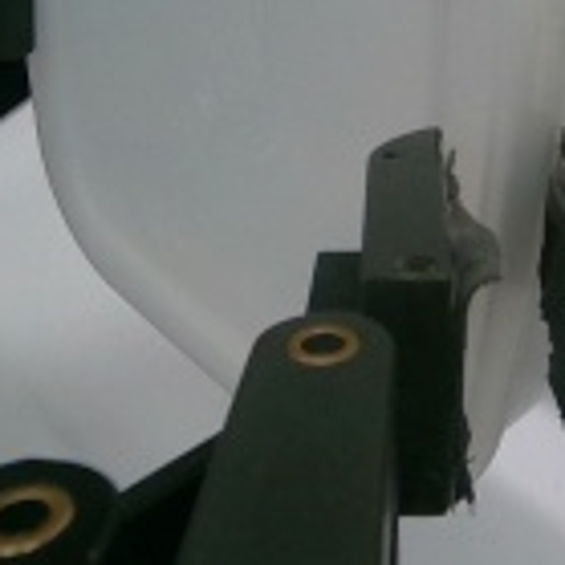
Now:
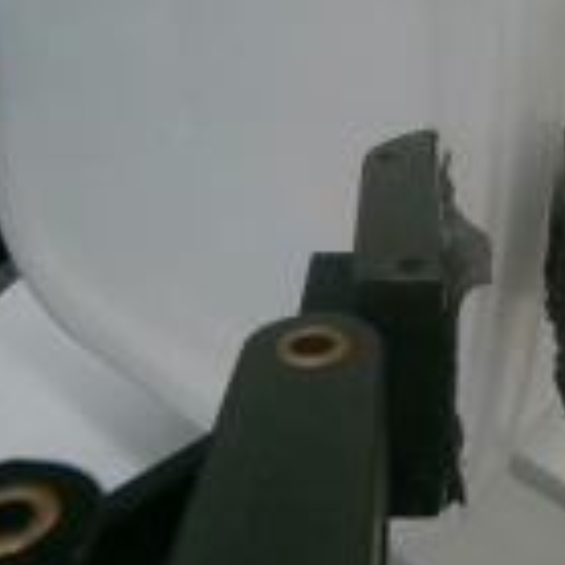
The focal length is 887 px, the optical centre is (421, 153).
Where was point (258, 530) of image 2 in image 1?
on the gripper
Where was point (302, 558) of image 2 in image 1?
on the gripper
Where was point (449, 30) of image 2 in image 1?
moved
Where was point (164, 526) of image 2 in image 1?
on the gripper
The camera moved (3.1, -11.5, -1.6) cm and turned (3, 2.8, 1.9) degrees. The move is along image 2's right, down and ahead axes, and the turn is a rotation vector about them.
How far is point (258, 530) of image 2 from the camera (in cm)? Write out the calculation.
Same point in image 1: it moves with the camera, so can't triangulate
Estimated depth ~ 5.0 cm
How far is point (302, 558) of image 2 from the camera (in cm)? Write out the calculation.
Same point in image 1: it moves with the camera, so can't triangulate
Estimated depth ~ 4.8 cm
